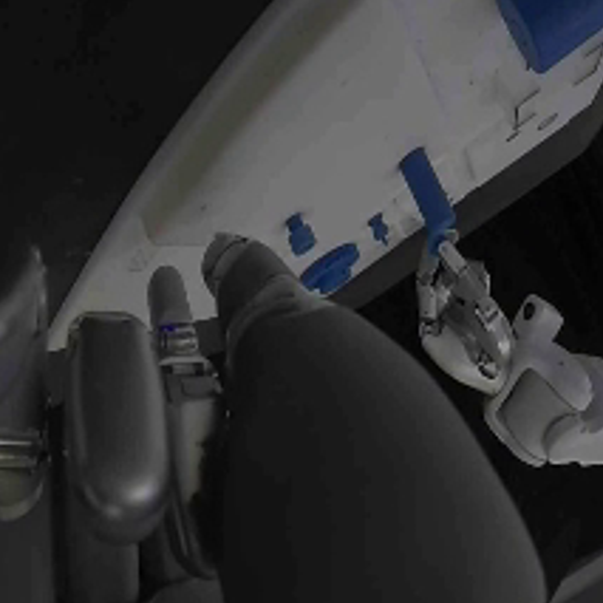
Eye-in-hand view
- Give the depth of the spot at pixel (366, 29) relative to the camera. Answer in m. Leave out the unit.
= 0.102
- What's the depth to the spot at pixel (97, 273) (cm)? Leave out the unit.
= 16.0
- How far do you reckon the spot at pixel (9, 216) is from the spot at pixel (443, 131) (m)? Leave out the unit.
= 0.207
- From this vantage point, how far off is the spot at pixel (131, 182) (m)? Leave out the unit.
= 0.136
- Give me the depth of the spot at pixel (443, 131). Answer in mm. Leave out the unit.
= 197
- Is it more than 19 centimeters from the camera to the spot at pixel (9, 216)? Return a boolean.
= false
